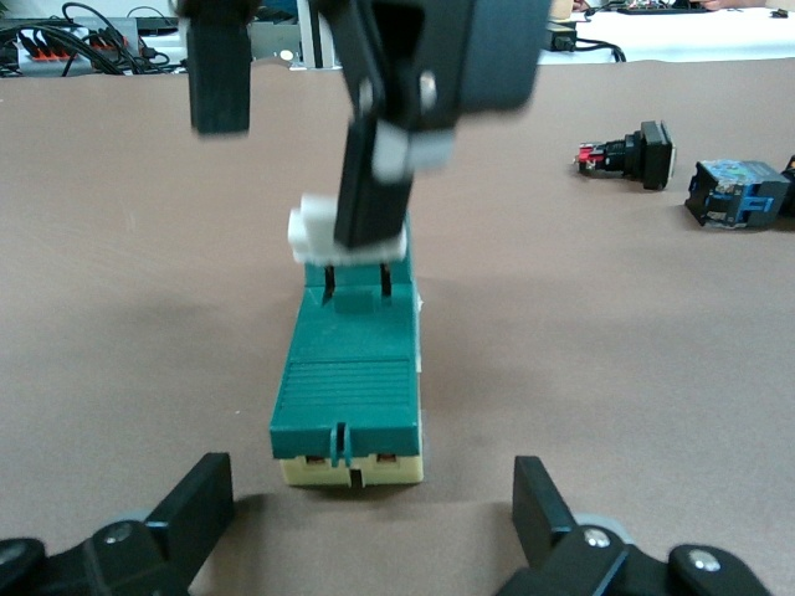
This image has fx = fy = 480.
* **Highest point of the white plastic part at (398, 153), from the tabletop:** 9.6 centimetres
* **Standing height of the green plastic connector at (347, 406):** 3.5 centimetres
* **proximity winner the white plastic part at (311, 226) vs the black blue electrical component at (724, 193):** the white plastic part
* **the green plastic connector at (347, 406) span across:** 4.2 centimetres
